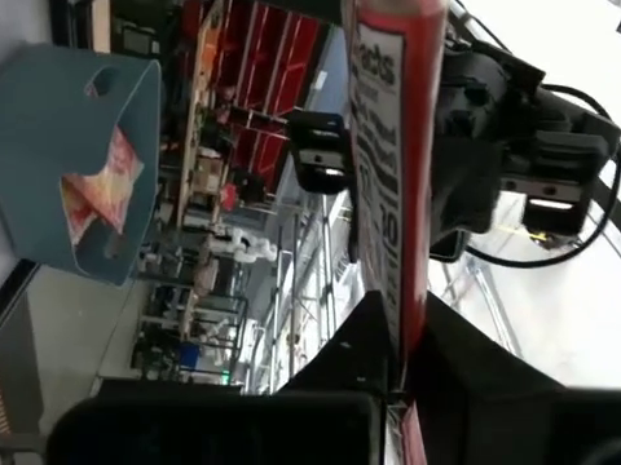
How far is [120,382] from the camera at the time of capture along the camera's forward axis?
485.8 cm

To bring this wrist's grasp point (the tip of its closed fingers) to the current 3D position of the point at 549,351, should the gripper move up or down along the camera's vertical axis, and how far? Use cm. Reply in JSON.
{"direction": "down", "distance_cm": 64.0}

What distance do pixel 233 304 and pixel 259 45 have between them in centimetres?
306.6

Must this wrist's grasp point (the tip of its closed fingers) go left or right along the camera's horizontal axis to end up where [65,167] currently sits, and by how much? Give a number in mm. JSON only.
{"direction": "left", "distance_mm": 242}

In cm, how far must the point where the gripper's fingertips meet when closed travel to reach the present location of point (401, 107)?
6.2

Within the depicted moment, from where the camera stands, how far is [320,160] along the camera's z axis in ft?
0.892

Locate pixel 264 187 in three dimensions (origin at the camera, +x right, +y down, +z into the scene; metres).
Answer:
(-0.497, -0.496, 4.728)

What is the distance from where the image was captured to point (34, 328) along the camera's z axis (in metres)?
2.925

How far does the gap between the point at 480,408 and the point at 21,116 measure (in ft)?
1.485

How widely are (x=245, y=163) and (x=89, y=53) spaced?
395.2 centimetres

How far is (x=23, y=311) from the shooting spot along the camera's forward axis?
2.715 m

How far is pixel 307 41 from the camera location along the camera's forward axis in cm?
379.5

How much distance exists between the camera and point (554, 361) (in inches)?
83.92

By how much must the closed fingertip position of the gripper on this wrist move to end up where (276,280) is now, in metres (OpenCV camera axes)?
(-0.430, 0.582, 5.133)

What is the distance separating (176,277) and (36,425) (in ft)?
4.982

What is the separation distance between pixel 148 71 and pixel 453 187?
0.420 m

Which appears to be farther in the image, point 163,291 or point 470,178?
point 163,291

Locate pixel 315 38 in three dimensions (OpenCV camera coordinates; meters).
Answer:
(0.049, -1.789, 3.853)

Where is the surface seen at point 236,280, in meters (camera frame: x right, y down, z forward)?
(-0.889, 0.591, 5.192)

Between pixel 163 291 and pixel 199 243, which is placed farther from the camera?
pixel 163 291

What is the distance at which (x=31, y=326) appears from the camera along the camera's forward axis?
9.428ft

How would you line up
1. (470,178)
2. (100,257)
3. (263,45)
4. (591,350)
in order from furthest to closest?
1. (263,45)
2. (591,350)
3. (100,257)
4. (470,178)

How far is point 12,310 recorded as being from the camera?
1.738ft

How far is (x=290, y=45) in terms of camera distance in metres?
3.729

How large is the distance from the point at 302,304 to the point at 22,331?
9.445 feet

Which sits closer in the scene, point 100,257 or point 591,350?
point 100,257

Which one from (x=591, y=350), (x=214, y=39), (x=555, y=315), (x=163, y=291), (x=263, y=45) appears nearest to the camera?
(x=591, y=350)
